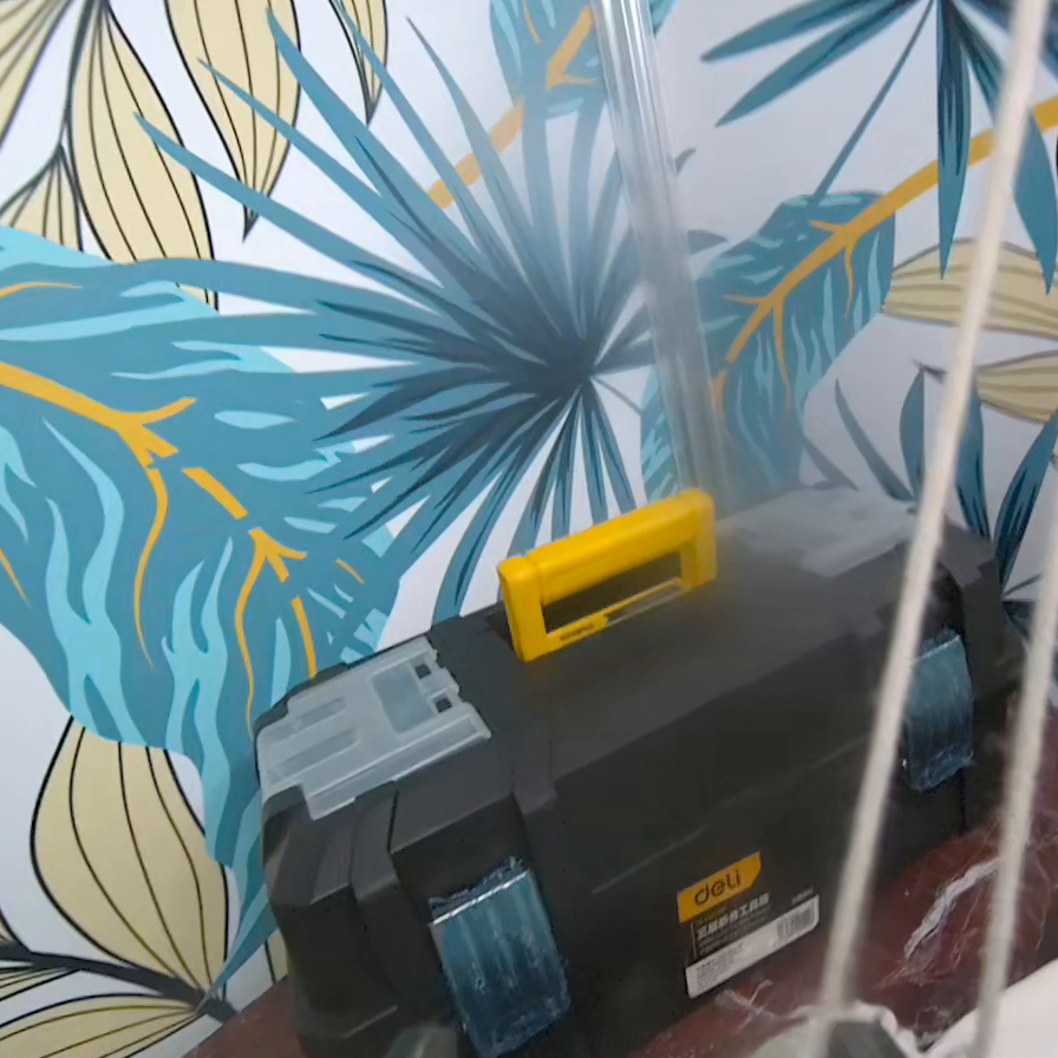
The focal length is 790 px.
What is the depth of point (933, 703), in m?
0.430
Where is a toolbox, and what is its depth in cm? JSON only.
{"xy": [556, 812], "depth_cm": 34.1}
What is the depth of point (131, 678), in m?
0.456
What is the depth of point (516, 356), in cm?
63.6
